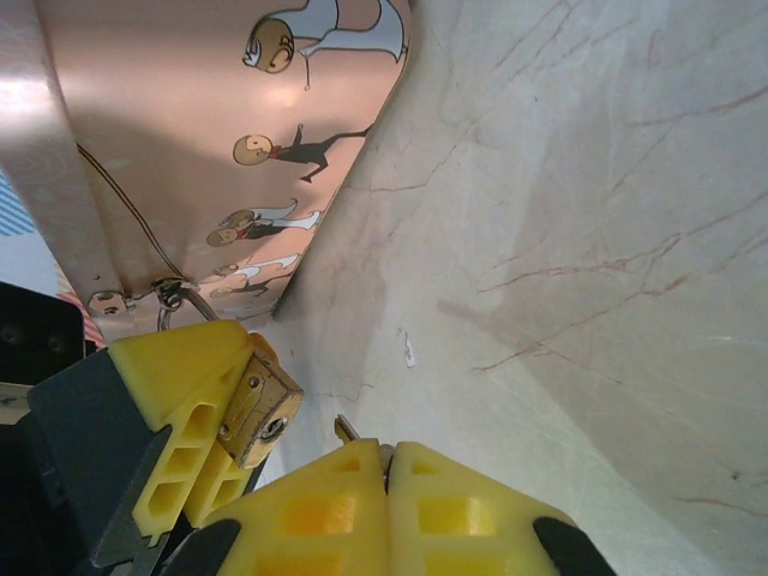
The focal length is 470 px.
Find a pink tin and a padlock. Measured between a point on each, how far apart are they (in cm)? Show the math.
Pink tin: at (181, 144), depth ≈ 10.8 cm
Padlock: at (258, 414), depth ≈ 14.1 cm
Gap in the image plane ≈ 7.2 cm
Depth gap = 14.1 - 10.8 = 3.3 cm
Distance = sqrt(gap in the image plane^2 + depth gap^2) = sqrt(7.2^2 + 3.3^2) = 7.9 cm
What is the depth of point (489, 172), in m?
0.101
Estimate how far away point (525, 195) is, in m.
0.094
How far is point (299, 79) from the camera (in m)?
0.104
